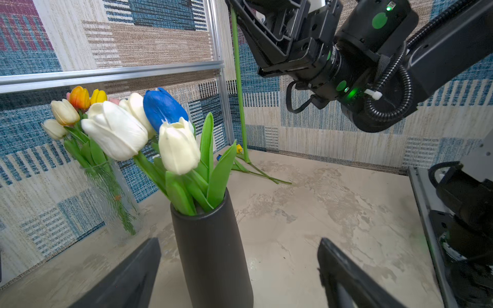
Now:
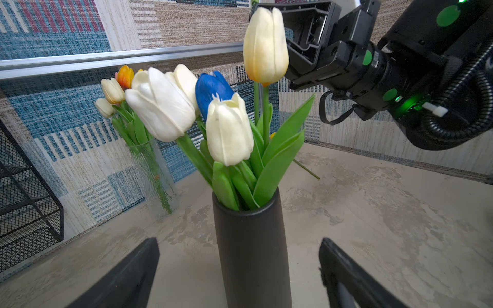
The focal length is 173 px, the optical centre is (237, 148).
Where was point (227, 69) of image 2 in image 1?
[190, 86]
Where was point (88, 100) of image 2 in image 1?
[34, 122]
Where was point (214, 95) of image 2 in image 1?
[164, 119]
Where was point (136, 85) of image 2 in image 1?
[92, 115]
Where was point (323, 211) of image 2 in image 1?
[282, 211]
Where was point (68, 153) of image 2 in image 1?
[6, 182]
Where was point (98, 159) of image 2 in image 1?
[46, 185]
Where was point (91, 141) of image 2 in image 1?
[37, 166]
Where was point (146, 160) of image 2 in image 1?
[105, 181]
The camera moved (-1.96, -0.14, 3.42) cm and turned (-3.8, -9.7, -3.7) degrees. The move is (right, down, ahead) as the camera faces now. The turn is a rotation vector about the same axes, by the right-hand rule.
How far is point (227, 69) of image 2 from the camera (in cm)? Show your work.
In image 1: (190, 86)
Lens distortion: small
Corrected for the turn = (190, 86) rotated by (3.8, 9.7, 3.7) degrees = (224, 73)
Shift in y = 73 - 69 = 4 px, too small to triangulate
Estimated depth ~ 71.0 cm
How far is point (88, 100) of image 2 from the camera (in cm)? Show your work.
In image 1: (34, 122)
Lens distortion: small
Corrected for the turn = (34, 122) rotated by (3.8, 9.7, 3.7) degrees = (93, 105)
Shift in x = 93 - 88 = 5 px, too small to triangulate
Estimated depth ~ 44.2 cm
